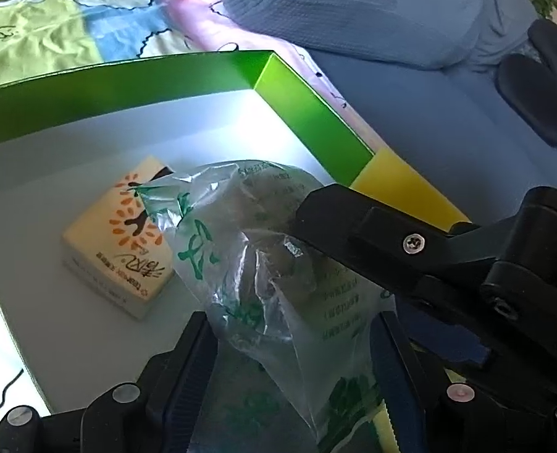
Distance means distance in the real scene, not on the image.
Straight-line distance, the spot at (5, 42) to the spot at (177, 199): 11.2 inches.
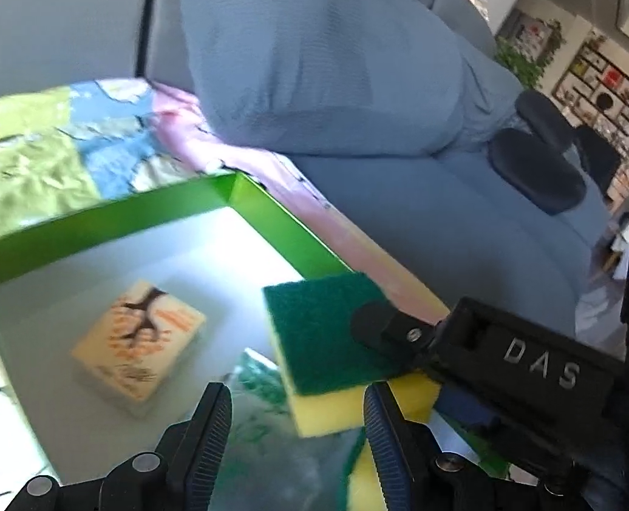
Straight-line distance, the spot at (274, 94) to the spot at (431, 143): 18.3 inches.
